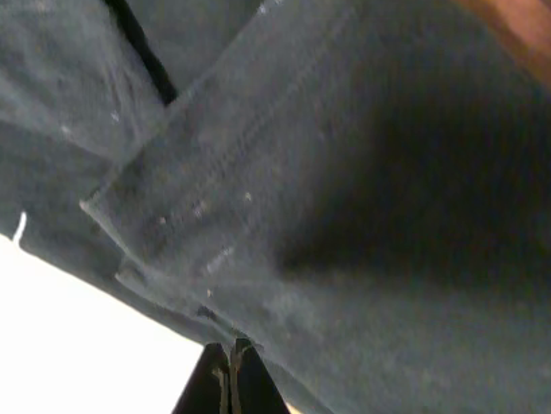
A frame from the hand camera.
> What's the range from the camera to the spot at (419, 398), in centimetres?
15.9
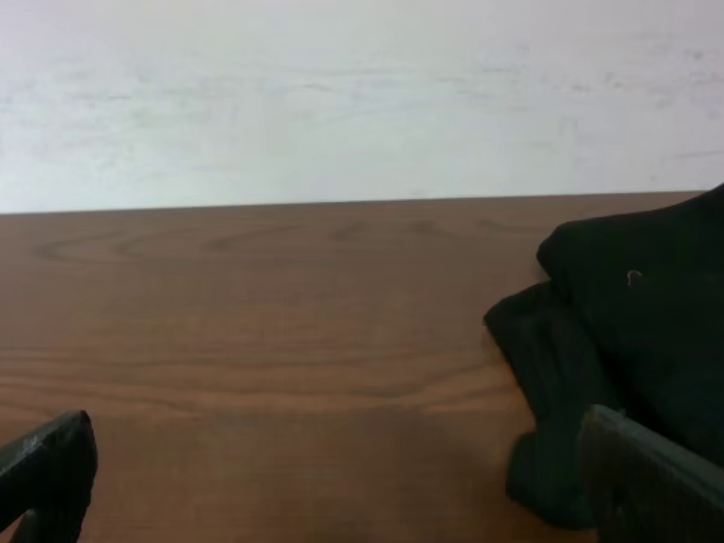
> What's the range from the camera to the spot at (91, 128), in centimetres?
55.5
